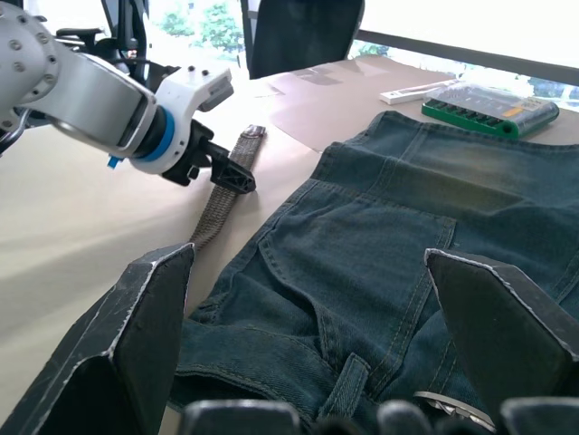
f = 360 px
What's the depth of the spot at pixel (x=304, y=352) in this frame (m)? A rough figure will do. Its depth is about 0.20 metres.
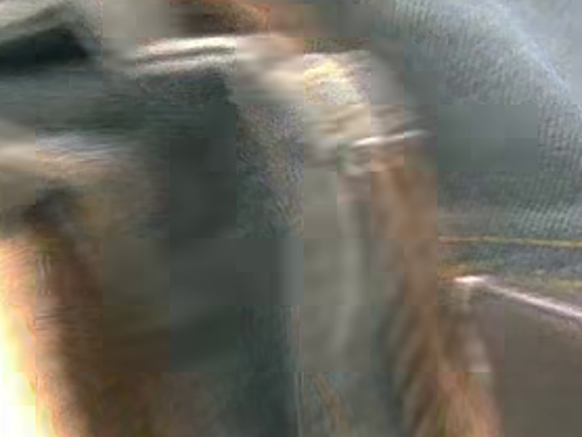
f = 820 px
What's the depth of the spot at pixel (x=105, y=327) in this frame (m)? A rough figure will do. Its depth is about 0.13 metres.
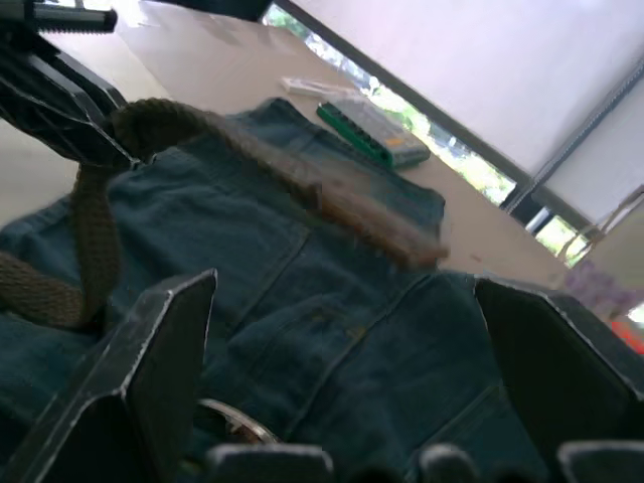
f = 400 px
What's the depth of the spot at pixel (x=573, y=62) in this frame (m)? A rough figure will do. Its depth is about 0.67 metres.
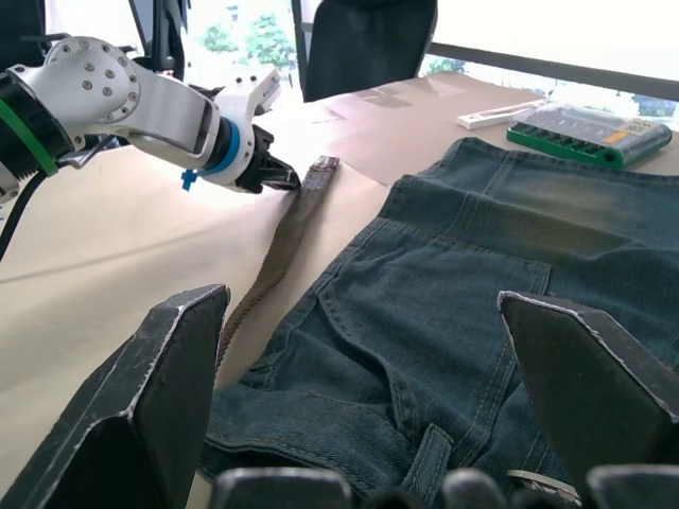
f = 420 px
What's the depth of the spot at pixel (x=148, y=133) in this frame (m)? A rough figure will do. Its depth is about 0.29 metres.
